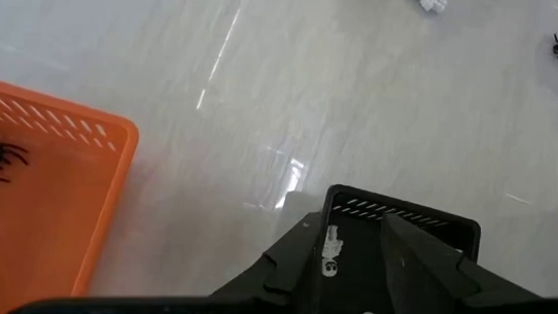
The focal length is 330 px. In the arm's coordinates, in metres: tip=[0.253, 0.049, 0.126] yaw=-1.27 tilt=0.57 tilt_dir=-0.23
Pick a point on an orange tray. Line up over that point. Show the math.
Orange tray: at (54, 206)
Spot straight below the gripper: (281, 222)
Gap right in the image ≈ -0.132 m
Gap up in the image ≈ 0.011 m
Image right, in the arm's axes = (cos(yaw), sin(yaw)) = (cos(-1.27), sin(-1.27)) = (0.296, -0.955)
Image up, in the arm's axes = (-sin(yaw), cos(yaw)) = (0.955, 0.296)
Move = gap right × image right + gap up × image up = -0.132 × (0.296, -0.955) + 0.011 × (0.955, 0.296) = (-0.029, 0.129) m
New position = tip + move = (0.253, 0.049) + (-0.029, 0.129) = (0.224, 0.178) m
Distance to move = √((-0.029)² + 0.129²) = 0.132 m
Lined up before moving (within 0.02 m)? 0.132 ≥ 0.02, so no
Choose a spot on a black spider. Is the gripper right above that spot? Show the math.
Black spider: at (1, 149)
Spot straight below the gripper: (281, 222)
Gap right in the image ≈ -0.157 m
Gap up in the image ≈ 0.041 m
Image right, in the arm's axes = (cos(yaw), sin(yaw)) = (cos(-1.27), sin(-1.27)) = (0.296, -0.955)
Image up, in the arm's axes = (-sin(yaw), cos(yaw)) = (0.955, 0.296)
Move = gap right × image right + gap up × image up = -0.157 × (0.296, -0.955) + 0.041 × (0.955, 0.296) = (-0.007, 0.162) m
New position = tip + move = (0.253, 0.049) + (-0.007, 0.162) = (0.246, 0.211) m
Distance to move = √((-0.007)² + 0.162²) = 0.162 m
Lined up (within 0.02 m)? 0.162 ≥ 0.02, so no
